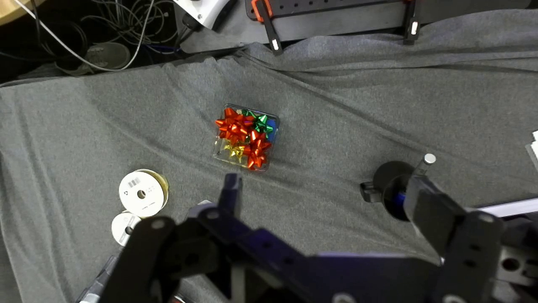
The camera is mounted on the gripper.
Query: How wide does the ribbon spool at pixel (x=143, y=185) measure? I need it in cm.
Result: around 11.1 centimeters
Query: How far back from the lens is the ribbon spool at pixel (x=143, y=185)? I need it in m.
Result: around 0.677 meters
